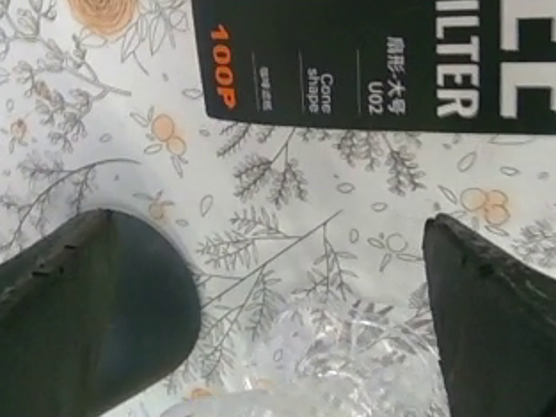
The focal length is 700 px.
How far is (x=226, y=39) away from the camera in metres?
0.20

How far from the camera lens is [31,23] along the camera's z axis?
32.0cm

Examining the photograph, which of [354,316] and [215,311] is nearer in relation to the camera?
[354,316]

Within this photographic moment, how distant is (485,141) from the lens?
242 mm

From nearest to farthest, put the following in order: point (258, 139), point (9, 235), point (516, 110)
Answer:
point (516, 110)
point (258, 139)
point (9, 235)

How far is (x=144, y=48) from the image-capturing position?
29.5 centimetres

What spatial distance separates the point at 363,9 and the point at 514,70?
4.2 cm

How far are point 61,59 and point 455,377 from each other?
254 millimetres

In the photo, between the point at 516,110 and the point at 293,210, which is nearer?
the point at 516,110

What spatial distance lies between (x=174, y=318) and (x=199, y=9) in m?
0.16

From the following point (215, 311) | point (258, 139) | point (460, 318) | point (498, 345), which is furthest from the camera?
point (215, 311)

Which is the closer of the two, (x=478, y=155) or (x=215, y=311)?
(x=478, y=155)

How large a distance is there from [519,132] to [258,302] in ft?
0.56

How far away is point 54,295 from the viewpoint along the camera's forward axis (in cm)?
11.1

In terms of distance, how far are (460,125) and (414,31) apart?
0.03 metres

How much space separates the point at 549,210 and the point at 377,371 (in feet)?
0.34

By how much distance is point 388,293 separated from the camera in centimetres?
28.5

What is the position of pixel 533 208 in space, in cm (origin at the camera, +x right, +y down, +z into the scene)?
(9.0, 0.0, 24.4)

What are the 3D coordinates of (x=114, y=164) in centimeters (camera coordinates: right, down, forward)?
(-7.8, -2.1, 32.9)

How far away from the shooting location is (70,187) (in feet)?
1.14

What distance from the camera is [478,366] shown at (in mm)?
114

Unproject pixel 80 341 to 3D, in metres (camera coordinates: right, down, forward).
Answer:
(-0.035, 0.023, 0.126)

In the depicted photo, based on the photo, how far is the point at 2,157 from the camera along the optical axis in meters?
0.36
